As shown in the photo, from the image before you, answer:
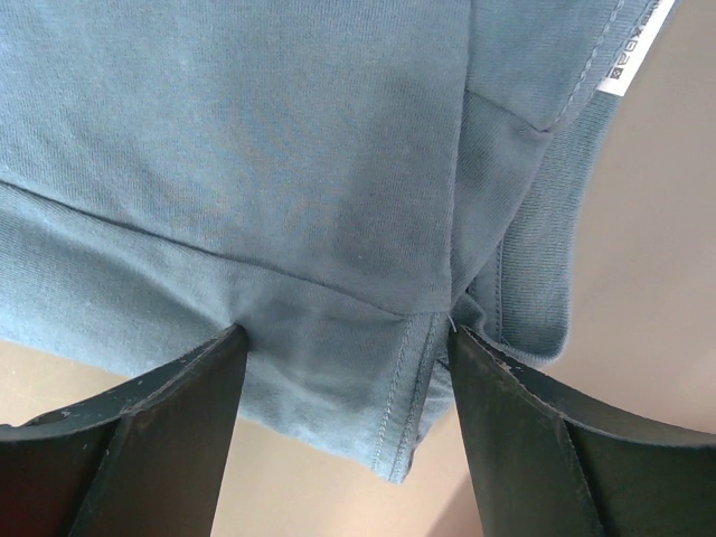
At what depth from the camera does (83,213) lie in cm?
13.0

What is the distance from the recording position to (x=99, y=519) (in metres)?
0.064

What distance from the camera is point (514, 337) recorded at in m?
0.139

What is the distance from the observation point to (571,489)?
6.7cm

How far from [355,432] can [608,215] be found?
4.22 inches

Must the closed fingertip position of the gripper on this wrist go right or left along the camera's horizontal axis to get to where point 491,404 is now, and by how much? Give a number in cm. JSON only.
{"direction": "right", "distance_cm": 3.6}

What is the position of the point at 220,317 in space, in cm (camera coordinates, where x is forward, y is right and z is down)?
(14.1, -4.4, 1.4)

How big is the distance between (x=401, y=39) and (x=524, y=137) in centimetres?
3.9

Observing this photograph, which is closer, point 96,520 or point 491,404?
point 96,520

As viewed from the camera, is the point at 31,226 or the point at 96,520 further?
the point at 31,226

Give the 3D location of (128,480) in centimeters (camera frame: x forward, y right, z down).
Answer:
(6.9, -3.7, 3.3)

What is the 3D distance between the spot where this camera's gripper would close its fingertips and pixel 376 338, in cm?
1.5

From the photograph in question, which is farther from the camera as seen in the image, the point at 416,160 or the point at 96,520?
the point at 416,160

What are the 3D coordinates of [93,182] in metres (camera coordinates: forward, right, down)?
(0.124, -0.076, -0.026)

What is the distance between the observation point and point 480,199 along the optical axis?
0.121m

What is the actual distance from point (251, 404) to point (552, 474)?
0.109 m

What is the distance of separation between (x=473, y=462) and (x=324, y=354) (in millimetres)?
53

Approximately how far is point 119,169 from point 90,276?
0.037 metres

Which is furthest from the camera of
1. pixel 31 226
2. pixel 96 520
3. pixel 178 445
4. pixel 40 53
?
pixel 31 226

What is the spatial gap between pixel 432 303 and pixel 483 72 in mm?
64

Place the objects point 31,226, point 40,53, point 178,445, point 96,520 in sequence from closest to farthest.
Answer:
point 96,520 < point 178,445 < point 40,53 < point 31,226

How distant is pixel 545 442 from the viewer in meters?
0.075

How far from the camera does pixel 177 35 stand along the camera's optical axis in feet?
0.356

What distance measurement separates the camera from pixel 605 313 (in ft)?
0.487

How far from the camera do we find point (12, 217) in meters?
0.131

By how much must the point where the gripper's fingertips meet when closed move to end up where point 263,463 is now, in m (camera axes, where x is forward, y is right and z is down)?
(0.038, -0.037, 0.062)

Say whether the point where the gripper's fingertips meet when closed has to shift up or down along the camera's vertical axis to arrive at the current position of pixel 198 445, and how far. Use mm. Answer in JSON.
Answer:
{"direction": "down", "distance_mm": 20}
